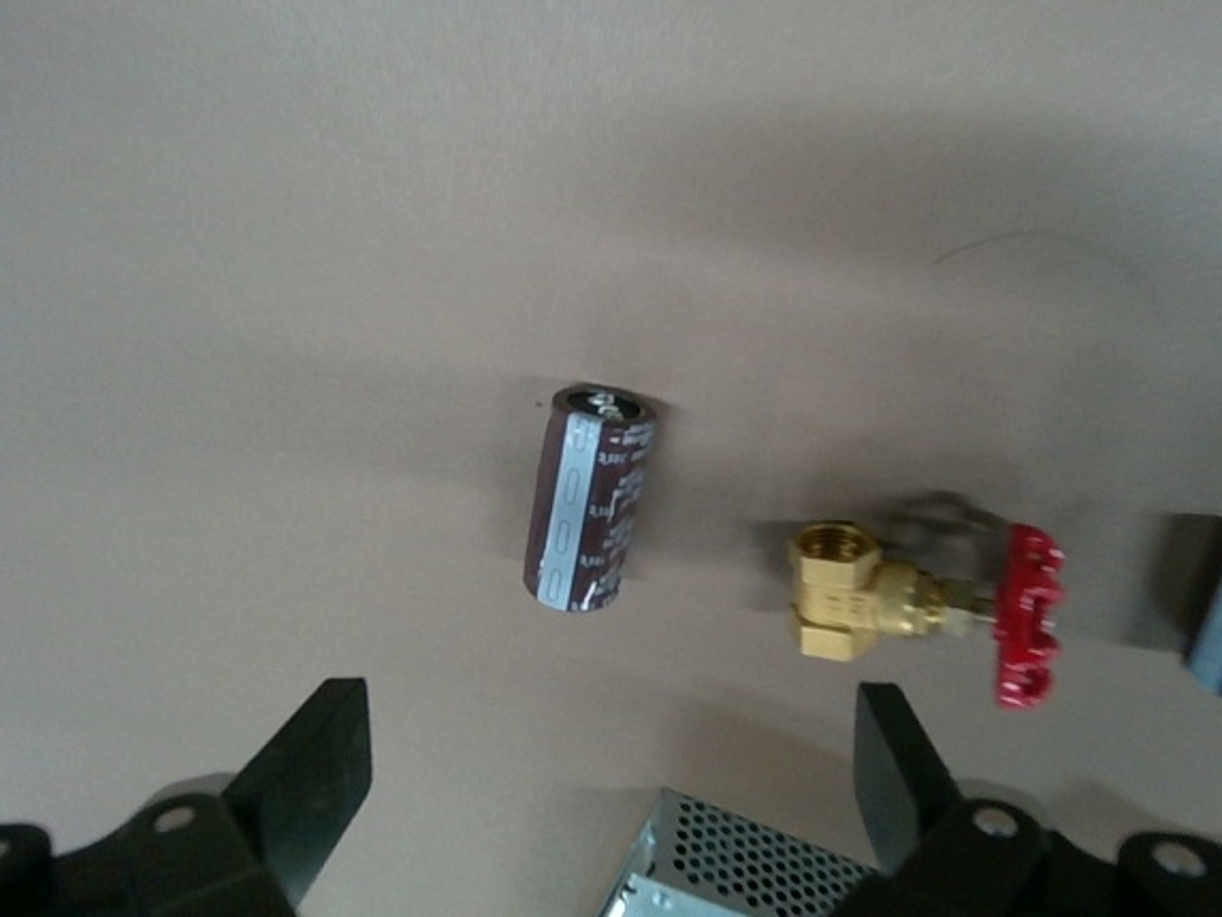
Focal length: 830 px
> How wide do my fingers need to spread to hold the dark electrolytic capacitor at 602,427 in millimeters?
29 millimetres
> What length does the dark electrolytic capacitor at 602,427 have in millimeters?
65 millimetres
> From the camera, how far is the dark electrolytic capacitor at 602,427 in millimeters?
222 millimetres
